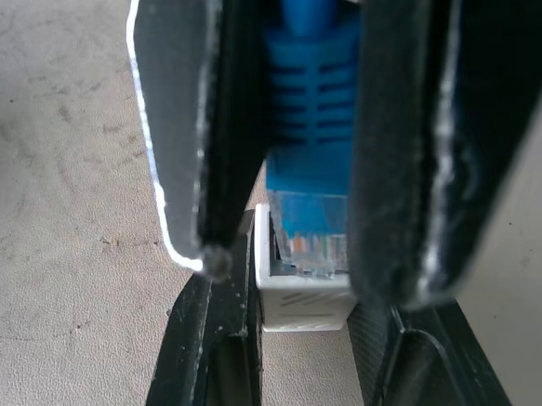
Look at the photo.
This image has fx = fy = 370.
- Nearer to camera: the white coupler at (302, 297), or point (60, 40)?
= white coupler at (302, 297)
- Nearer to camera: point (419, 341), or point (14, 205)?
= point (419, 341)
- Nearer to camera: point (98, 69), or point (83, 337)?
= point (83, 337)
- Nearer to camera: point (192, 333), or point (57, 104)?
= point (192, 333)
